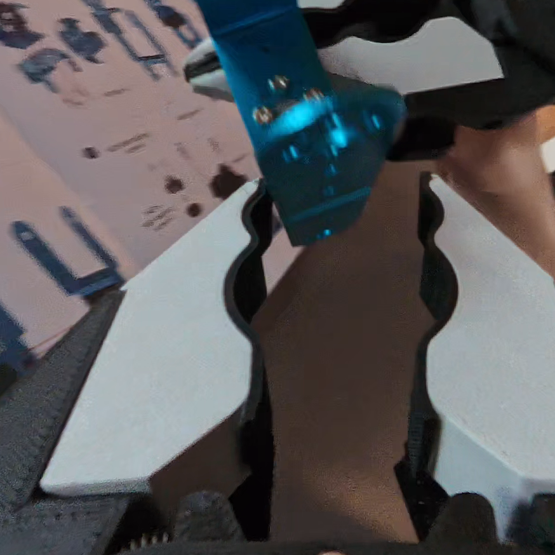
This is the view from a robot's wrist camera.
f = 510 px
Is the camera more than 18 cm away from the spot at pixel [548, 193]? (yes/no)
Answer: yes
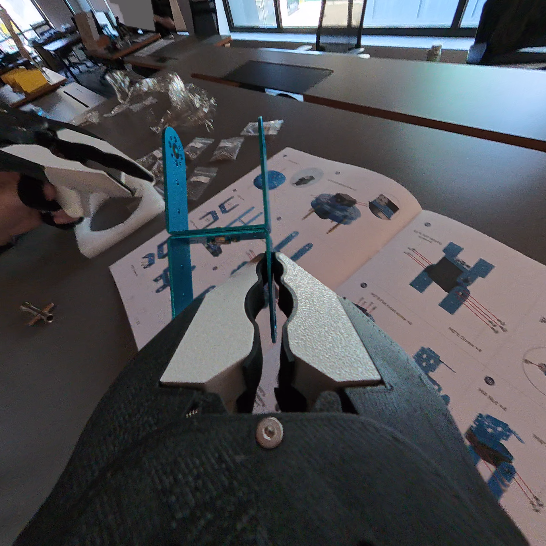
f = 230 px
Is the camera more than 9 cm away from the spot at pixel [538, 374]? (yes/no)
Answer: yes
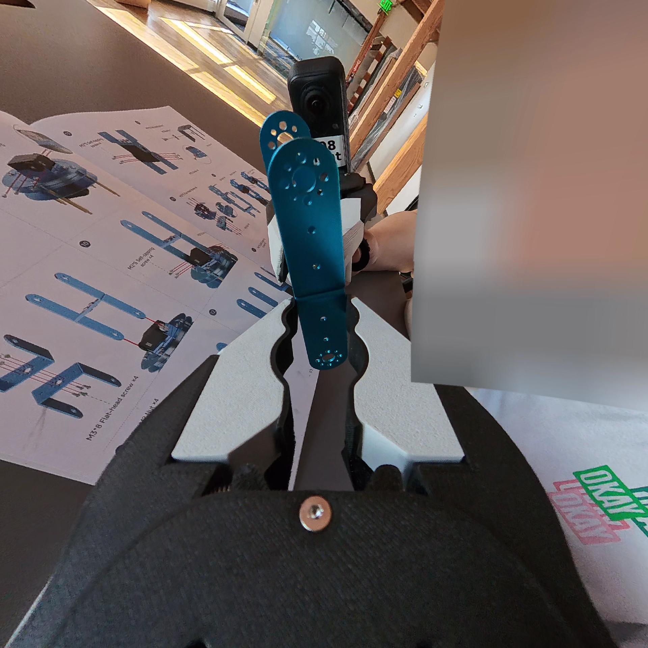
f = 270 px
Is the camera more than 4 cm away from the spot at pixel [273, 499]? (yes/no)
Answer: yes
